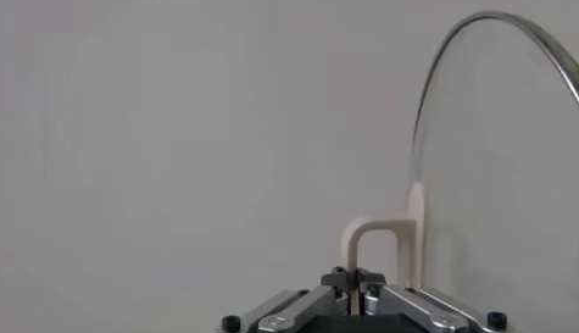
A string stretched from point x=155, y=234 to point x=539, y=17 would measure 23.3 inches.
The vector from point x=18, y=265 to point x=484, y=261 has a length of 27.0 inches.
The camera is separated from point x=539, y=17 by 18.7 inches.
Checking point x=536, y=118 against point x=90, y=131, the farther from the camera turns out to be point x=90, y=131.
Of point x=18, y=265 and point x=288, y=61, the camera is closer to point x=288, y=61.
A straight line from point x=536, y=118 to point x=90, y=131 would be 23.7 inches long.
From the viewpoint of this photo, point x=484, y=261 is 21.1 inches away.
